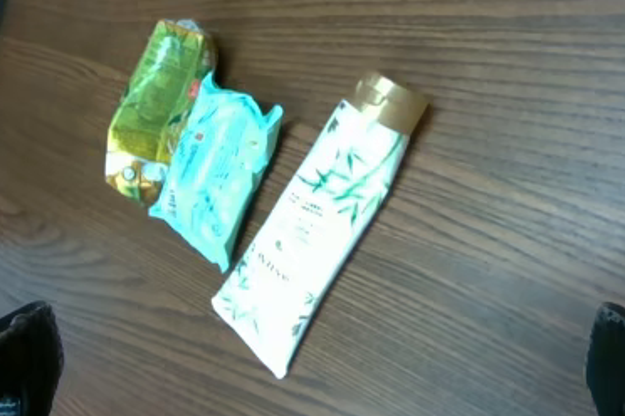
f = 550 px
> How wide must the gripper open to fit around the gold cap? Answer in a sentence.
A gripper closing on the gold cap needs an opening of about 25 millimetres.
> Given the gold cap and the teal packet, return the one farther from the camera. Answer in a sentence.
Between the gold cap and the teal packet, the more distant from the lens is the teal packet.
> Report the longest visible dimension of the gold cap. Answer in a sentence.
A ruler laid along the gold cap would read about 43 millimetres.
